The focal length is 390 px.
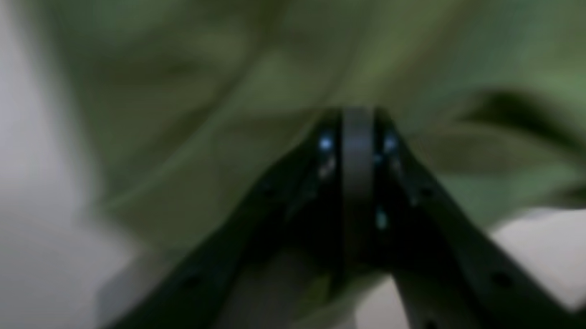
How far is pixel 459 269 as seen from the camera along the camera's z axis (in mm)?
62

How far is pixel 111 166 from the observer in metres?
0.122

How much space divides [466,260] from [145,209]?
0.306 feet

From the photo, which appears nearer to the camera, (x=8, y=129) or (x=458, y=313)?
(x=458, y=313)

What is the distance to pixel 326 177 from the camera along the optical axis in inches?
3.69

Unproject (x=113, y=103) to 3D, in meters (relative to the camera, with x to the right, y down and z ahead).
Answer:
(-0.050, -0.018, 0.119)

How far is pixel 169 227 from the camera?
12.3 cm

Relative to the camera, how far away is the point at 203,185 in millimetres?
121

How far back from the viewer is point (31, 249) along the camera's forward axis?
4.89 inches

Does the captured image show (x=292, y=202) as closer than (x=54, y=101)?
Yes

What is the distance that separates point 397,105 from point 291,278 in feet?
0.209

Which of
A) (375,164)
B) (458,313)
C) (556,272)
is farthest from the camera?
(556,272)

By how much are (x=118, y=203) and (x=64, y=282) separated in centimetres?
2.8

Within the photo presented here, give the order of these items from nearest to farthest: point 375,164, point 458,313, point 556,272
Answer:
1. point 458,313
2. point 375,164
3. point 556,272

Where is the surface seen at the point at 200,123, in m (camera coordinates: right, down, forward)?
(-0.027, -0.013, 0.122)

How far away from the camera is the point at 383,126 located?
0.329ft

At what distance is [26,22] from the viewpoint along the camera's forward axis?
4.64 inches

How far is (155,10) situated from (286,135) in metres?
0.050

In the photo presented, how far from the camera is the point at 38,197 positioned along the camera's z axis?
124 mm

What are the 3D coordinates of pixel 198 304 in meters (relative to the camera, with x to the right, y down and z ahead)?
(-0.014, 0.021, 0.062)

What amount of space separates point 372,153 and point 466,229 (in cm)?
3.3

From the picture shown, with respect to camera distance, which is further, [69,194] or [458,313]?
[69,194]

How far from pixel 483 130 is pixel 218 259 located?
97mm
